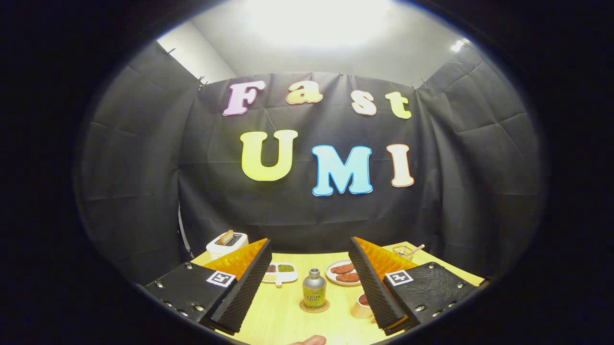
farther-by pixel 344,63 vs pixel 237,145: 221 millimeters
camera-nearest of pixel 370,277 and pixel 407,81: pixel 370,277
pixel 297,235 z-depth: 761 millimeters
